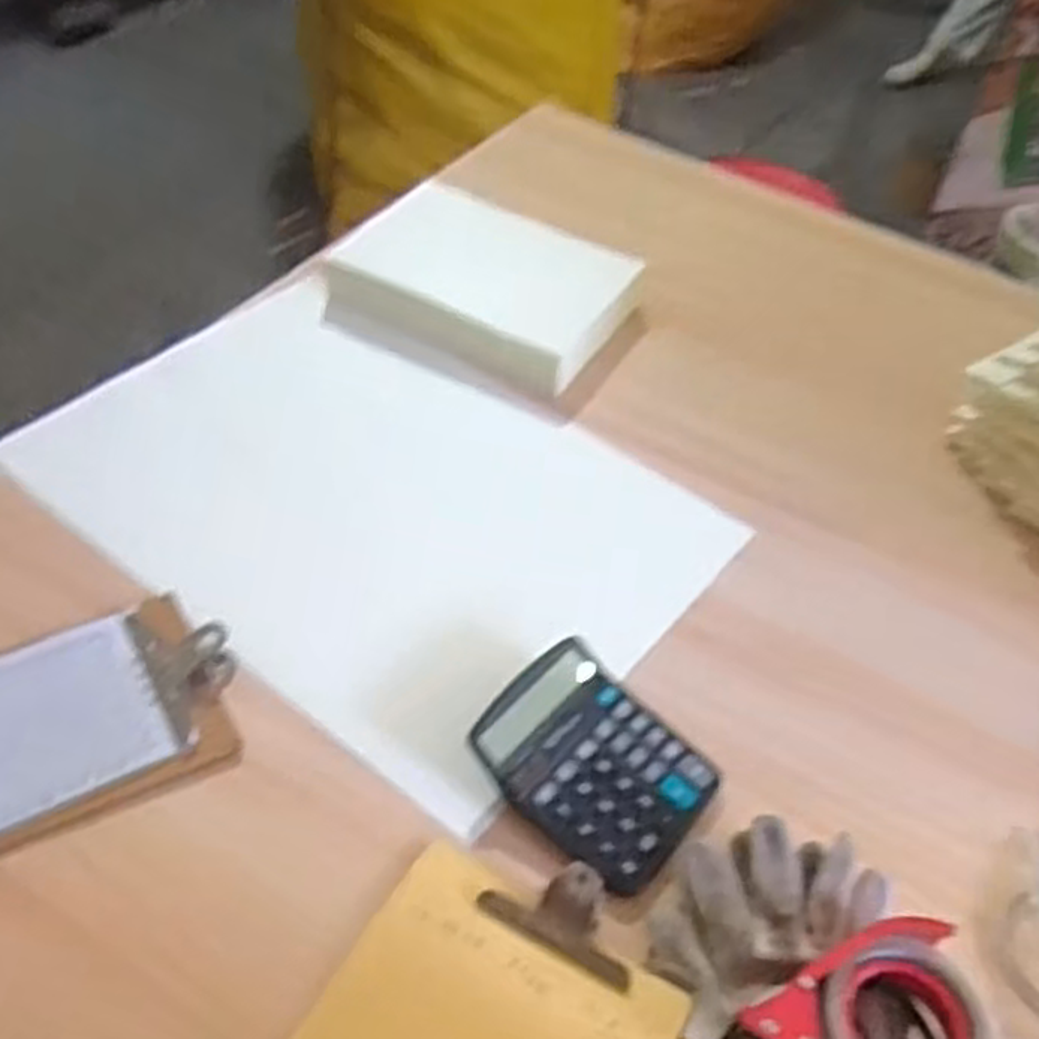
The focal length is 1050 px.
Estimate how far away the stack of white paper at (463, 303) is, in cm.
105.7
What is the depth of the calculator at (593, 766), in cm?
68.7
